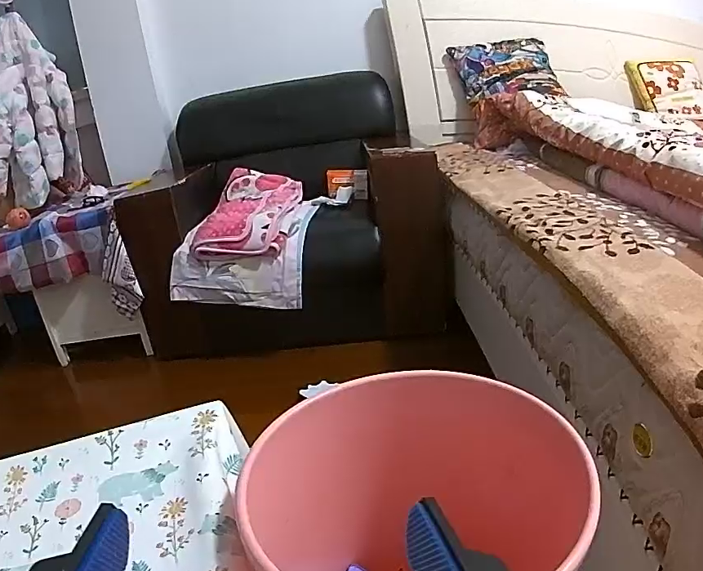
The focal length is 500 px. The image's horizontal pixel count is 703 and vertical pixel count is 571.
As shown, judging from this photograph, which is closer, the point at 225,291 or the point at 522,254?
the point at 522,254

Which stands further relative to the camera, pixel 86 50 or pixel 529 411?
pixel 86 50

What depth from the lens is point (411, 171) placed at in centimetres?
132.0

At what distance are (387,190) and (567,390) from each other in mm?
787

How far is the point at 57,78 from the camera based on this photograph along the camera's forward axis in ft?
5.127

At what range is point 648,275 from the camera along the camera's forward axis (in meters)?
0.579

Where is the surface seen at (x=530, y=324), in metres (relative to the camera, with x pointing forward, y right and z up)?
(0.835, 0.311, -0.057)

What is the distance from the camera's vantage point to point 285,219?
4.595 feet

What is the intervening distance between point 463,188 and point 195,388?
90.8cm

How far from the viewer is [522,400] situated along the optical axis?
34.6 centimetres

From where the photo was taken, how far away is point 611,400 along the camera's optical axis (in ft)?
1.821

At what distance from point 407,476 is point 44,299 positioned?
1.533 m

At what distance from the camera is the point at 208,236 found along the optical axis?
1.323 m

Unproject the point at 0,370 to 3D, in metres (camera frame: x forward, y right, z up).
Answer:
(1.623, -1.382, -0.290)

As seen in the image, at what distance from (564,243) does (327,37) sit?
1.509 m

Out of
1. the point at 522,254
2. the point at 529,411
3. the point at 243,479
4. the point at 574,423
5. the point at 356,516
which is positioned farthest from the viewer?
the point at 522,254

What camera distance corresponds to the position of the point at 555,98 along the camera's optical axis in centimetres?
141.3
